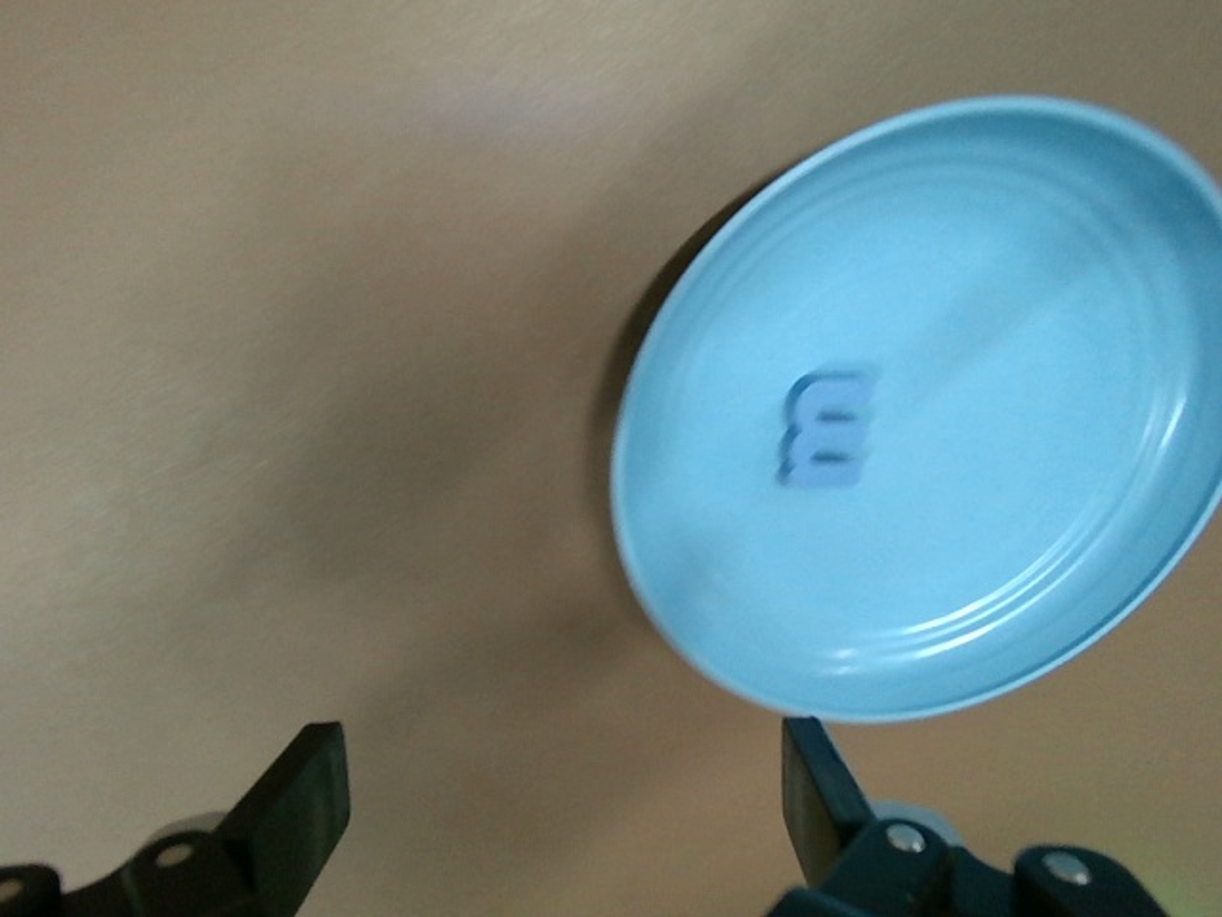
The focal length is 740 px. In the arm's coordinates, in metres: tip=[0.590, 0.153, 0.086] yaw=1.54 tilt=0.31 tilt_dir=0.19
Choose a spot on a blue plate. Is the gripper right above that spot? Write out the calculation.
Blue plate: at (1070, 574)
Spot straight below the gripper: (560, 532)
Offset right in the picture ~ 0.179 m
Offset up in the picture ~ -0.021 m
Picture right, in the arm's axes = (cos(yaw), sin(yaw)) = (cos(1.54), sin(1.54)) = (0.031, 1.000)
Picture up, in the arm's axes = (-sin(yaw), cos(yaw)) = (-1.000, 0.031)
Move = offset right * picture right + offset up * picture up = 0.179 * (0.031, 1.000) + (-0.021) * (-1.000, 0.031) = (0.027, 0.178) m
Target = tip + move = (0.590, 0.153) + (0.027, 0.178) = (0.617, 0.331) m
Distance to move = sqrt(0.027**2 + 0.178**2) = 0.180 m
Lined up (within 0.02 m)? 0.180 >= 0.02, so no
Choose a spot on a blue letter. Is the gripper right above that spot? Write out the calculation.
Blue letter: at (831, 426)
Spot straight below the gripper: (560, 532)
Offset right in the picture ~ 0.084 m
Offset up in the picture ~ 0.039 m
Picture right, in the arm's axes = (cos(yaw), sin(yaw)) = (cos(1.54), sin(1.54)) = (0.031, 1.000)
Picture up, in the arm's axes = (-sin(yaw), cos(yaw)) = (-1.000, 0.031)
Move = offset right * picture right + offset up * picture up = 0.084 * (0.031, 1.000) + 0.039 * (-1.000, 0.031) = (-0.036, 0.085) m
Target = tip + move = (0.590, 0.153) + (-0.036, 0.085) = (0.554, 0.238) m
Distance to move = sqrt((-0.036)**2 + 0.085**2) = 0.092 m
Lined up (within 0.02 m)? 0.092 >= 0.02, so no
